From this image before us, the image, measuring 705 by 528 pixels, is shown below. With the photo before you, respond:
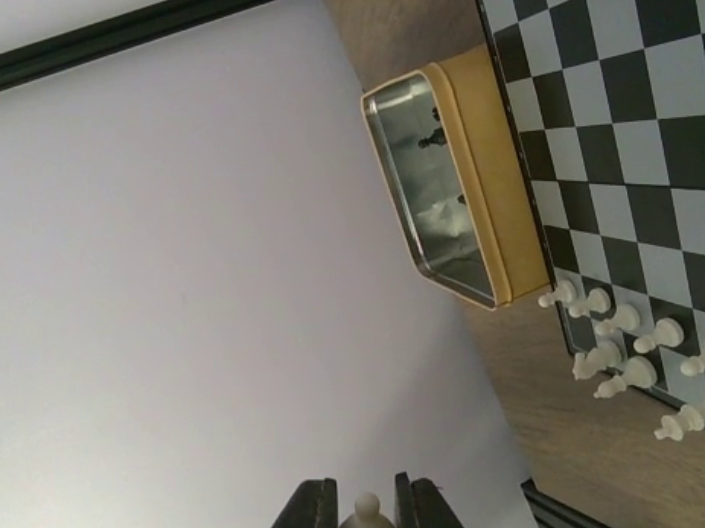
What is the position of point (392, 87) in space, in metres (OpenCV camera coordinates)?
(0.034, -0.149, 0.513)

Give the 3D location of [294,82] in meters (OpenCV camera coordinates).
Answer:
(-0.076, -0.237, 0.795)

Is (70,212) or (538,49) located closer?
(538,49)

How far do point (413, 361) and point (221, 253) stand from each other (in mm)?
277

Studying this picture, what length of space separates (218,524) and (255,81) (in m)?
0.560

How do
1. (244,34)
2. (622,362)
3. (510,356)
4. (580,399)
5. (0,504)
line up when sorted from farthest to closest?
(244,34) > (0,504) > (510,356) > (580,399) > (622,362)

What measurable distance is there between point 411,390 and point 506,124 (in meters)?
0.424

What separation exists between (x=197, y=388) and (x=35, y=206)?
0.988ft

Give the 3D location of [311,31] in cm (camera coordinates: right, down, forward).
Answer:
(-5.5, -31.0, 80.9)

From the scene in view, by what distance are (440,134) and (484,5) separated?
17.0 centimetres

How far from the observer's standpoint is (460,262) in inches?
22.93

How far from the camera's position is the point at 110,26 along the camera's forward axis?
753mm

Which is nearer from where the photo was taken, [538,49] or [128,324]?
[538,49]

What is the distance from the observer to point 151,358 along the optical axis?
71.9 cm

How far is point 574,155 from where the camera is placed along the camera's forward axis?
0.342 m

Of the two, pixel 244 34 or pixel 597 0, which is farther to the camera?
pixel 244 34

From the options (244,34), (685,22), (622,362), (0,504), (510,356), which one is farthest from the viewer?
(244,34)

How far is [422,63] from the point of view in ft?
1.760

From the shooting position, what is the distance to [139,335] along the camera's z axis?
2.368ft

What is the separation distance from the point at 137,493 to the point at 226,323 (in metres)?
0.228

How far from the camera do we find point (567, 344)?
0.439 m

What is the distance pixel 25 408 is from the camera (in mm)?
694

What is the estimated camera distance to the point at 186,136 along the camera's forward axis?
0.770m
